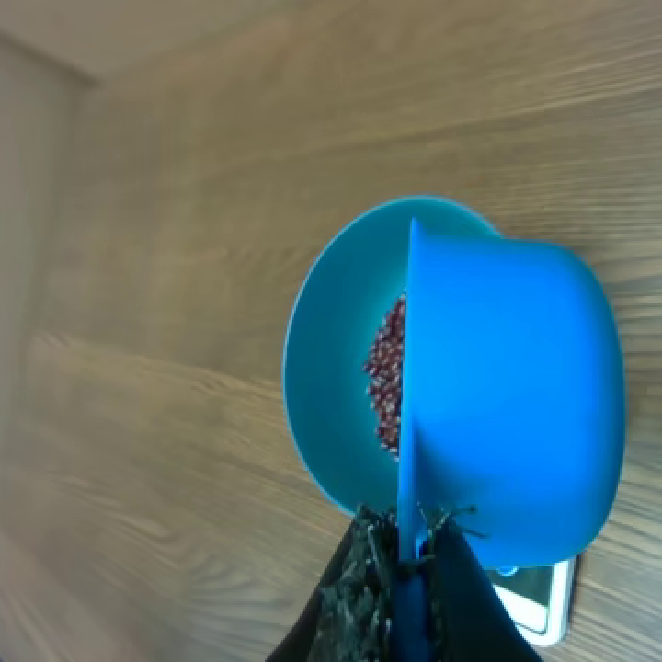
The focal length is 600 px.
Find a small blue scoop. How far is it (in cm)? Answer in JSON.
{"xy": [490, 453], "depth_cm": 9.6}
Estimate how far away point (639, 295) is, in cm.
33.4
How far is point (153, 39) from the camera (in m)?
0.723
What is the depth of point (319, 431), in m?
0.351
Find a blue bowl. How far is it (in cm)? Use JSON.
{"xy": [355, 284], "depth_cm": 36.7}
